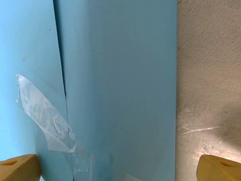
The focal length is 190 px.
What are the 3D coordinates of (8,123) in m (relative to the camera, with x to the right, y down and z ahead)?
(-0.065, 0.019, 0.105)

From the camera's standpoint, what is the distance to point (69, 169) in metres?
0.086

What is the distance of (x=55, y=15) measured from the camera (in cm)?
7.5

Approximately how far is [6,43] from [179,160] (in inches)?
4.87

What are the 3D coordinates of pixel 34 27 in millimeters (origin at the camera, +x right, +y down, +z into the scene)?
(-38, -28, 81)

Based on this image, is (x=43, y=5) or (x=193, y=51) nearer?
(x=43, y=5)

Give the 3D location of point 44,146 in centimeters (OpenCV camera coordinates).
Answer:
(-3.8, 2.8, 9.0)

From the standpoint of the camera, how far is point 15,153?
10.9 cm

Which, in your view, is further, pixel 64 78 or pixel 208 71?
pixel 208 71

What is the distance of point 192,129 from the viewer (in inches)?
4.43

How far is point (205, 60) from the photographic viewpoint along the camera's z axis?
101 mm

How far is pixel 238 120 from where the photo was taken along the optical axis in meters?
0.097

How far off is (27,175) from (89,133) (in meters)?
0.035

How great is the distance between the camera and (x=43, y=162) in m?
0.095

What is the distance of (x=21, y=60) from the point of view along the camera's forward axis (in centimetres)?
8.9

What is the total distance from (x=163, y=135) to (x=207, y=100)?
0.031m

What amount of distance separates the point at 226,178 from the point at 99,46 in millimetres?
72

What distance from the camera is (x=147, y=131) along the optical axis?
96 mm

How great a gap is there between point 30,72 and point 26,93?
0.011 m

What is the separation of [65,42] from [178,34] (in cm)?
6.4

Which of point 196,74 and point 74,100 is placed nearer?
point 74,100
